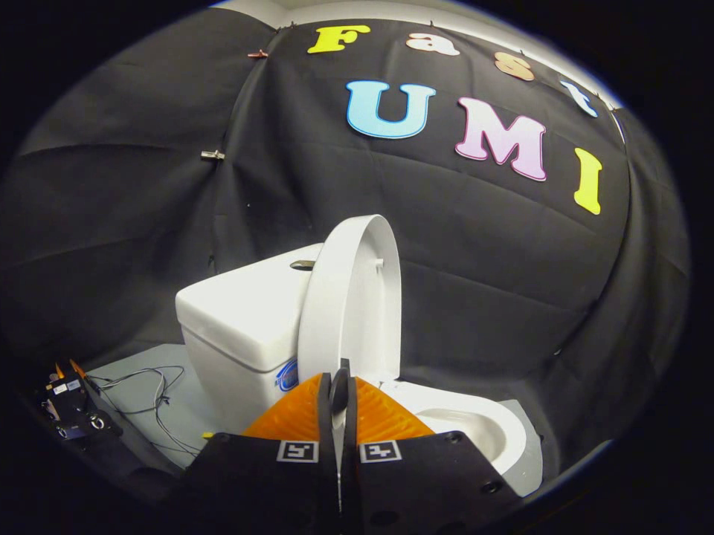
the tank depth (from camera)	158 millimeters
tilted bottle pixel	Not in view
